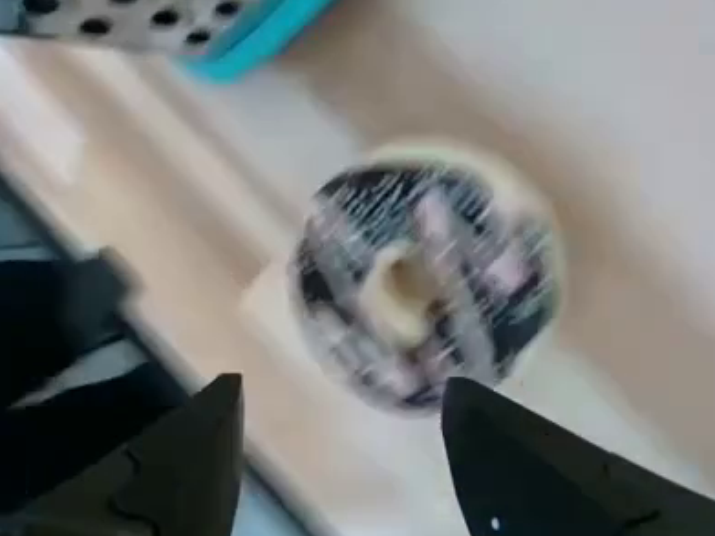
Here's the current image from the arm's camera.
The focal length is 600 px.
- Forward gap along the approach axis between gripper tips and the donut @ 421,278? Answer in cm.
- 6.6 cm
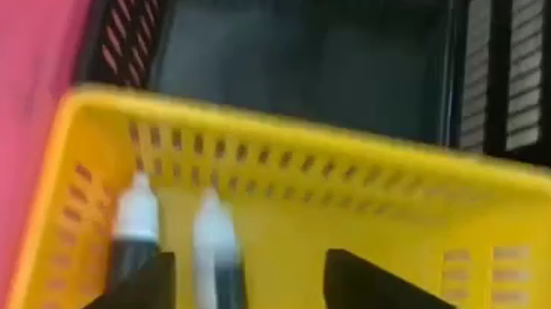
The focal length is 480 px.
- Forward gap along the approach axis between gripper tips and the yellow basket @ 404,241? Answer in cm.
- 7.1 cm
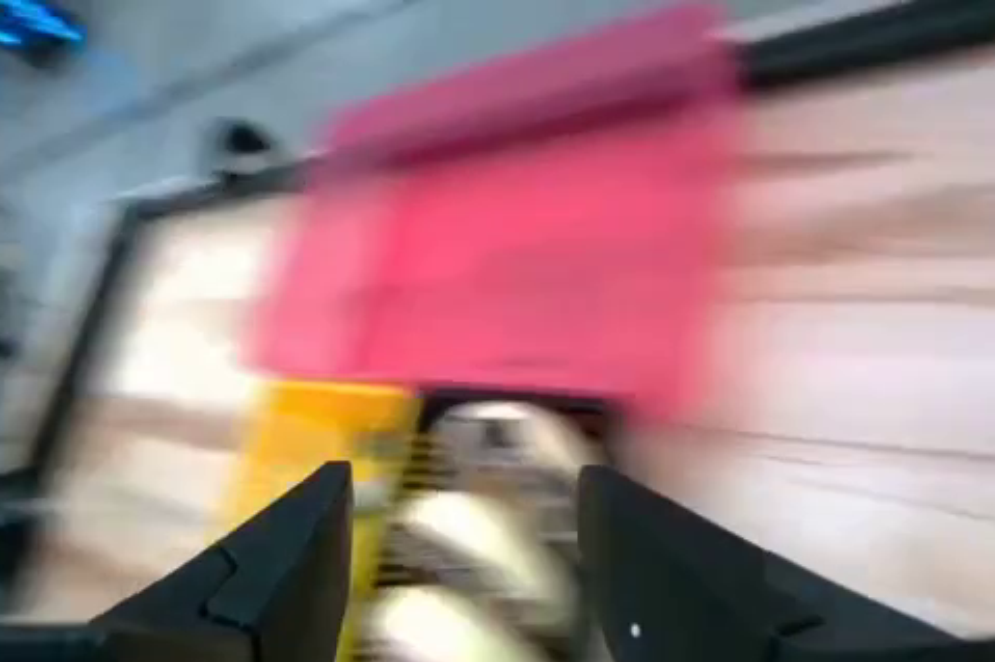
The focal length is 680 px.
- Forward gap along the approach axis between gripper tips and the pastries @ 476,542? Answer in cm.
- 13.2 cm
